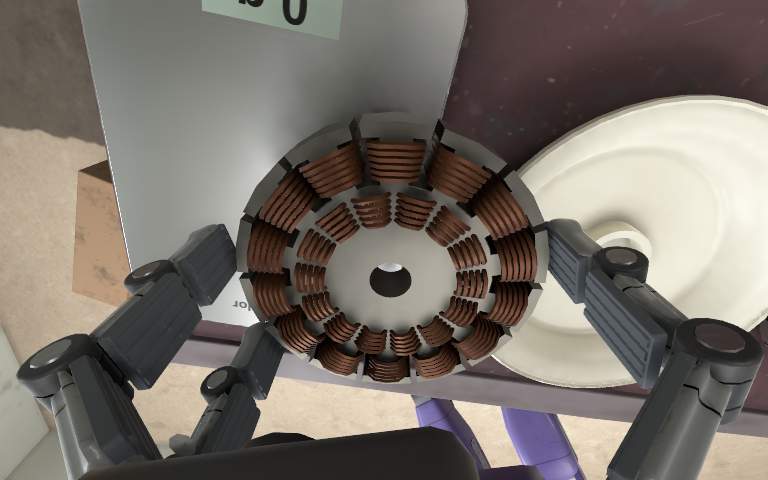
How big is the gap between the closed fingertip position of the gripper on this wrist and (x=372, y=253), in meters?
0.02

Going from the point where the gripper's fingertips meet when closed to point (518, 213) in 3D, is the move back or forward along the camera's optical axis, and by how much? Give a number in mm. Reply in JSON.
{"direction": "back", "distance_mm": 29}

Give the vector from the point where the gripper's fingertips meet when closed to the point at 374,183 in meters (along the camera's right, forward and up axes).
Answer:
(-0.008, -0.026, 0.034)

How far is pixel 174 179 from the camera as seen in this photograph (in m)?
0.19

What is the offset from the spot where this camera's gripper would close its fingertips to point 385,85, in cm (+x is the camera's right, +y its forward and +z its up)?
(-0.3, 1.0, 8.6)

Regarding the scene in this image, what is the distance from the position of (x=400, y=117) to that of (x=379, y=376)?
0.12m

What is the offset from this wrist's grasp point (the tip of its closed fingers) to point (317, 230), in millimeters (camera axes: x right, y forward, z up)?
(-30, -18, 17)

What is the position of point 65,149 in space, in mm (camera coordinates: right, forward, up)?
(-992, 1074, 282)

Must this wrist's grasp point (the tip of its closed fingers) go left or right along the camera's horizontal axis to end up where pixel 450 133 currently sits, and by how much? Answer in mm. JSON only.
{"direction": "right", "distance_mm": 18}

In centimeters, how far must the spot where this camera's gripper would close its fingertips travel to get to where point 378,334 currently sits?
3.1

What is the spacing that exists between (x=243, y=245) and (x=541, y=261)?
12.1 centimetres

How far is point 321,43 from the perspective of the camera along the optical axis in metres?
0.16

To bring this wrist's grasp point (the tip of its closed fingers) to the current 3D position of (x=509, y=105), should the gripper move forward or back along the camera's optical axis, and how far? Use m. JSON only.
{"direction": "forward", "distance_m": 0.030}

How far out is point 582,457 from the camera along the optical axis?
180.5 centimetres

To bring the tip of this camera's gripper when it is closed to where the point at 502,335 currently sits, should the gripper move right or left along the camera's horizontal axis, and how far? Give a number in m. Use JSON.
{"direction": "right", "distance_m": 0.051}

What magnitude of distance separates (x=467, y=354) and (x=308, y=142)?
0.381 feet

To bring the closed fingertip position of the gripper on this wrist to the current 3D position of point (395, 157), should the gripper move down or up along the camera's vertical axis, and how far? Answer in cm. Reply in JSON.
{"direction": "up", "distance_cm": 4.1}

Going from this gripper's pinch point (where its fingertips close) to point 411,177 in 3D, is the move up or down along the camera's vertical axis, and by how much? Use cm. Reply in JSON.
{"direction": "up", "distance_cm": 3.5}

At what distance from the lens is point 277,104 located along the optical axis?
16.9 centimetres

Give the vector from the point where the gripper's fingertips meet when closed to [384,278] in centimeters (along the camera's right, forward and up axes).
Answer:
(-0.4, 0.9, -0.5)
